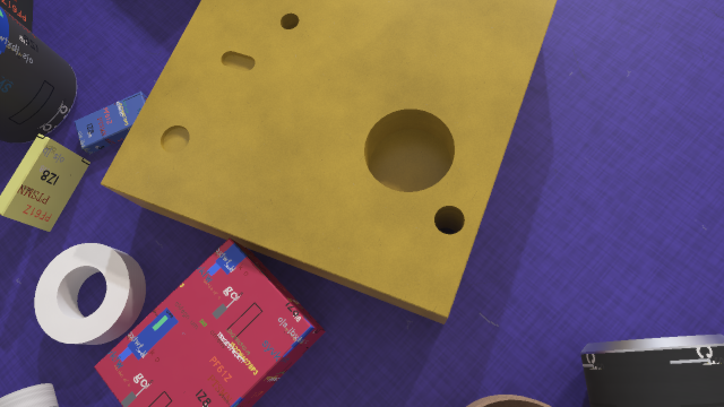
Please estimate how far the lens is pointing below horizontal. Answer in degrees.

71 deg

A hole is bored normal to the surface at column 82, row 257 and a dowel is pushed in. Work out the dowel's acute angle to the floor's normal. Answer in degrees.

0 deg

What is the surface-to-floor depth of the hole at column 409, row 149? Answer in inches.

1 inch

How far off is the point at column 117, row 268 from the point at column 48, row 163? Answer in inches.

3 inches

